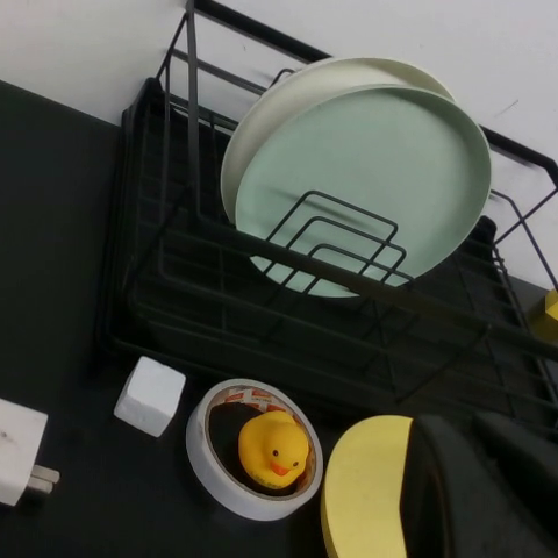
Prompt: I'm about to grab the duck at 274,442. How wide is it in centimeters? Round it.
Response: 5 cm.

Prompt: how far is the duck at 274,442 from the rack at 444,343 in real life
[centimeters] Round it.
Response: 25 cm.

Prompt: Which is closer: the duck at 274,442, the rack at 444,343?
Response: The duck.

